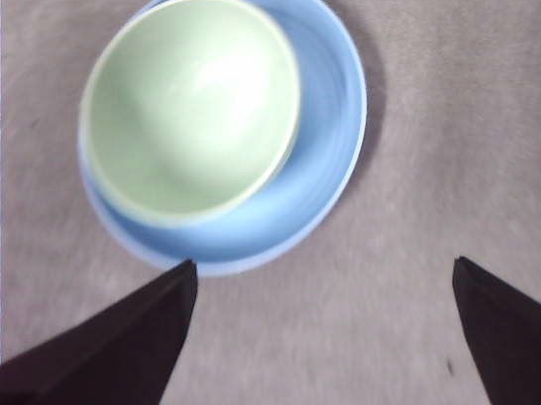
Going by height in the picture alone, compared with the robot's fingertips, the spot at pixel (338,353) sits lower.
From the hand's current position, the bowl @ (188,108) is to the left.
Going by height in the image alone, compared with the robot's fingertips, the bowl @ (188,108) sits higher.
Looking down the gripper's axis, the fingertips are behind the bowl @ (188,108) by 212 millimeters.
